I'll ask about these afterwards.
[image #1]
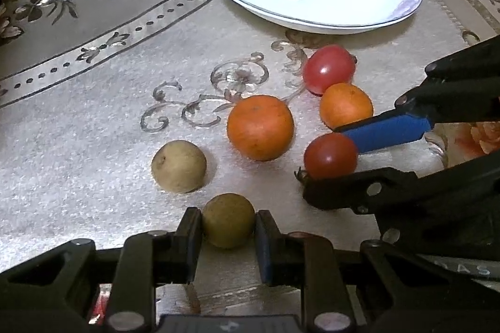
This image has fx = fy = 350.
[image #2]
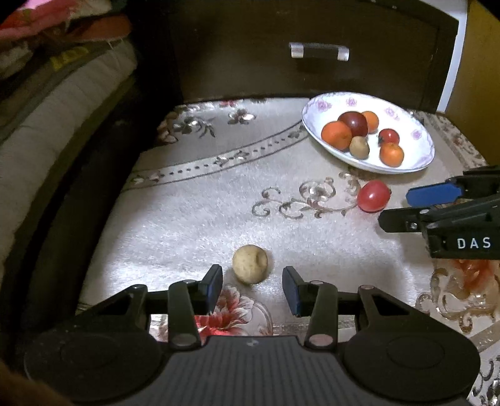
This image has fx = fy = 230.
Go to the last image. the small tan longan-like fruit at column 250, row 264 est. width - 2.6 cm.
